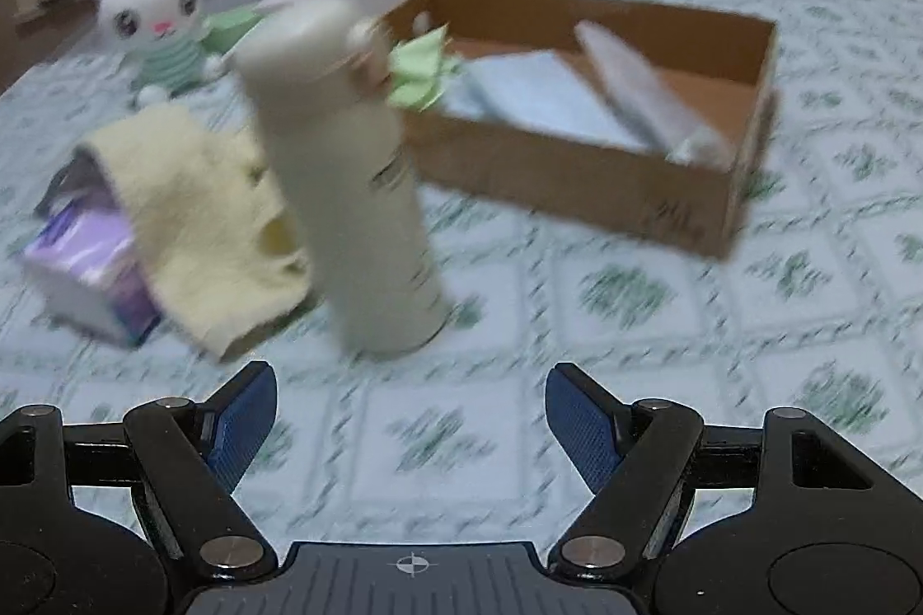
To grasp the cream bottle, the gripper must open about 61 mm.
Of the cream bottle and the purple tissue pack, the one with the larger depth is the purple tissue pack.
Of the green cloth and the white bunny plush, the lower depth value goes to the green cloth.
The vector from the yellow towel at (200,194) to the blue face mask at (538,95) has a length of 250 mm.
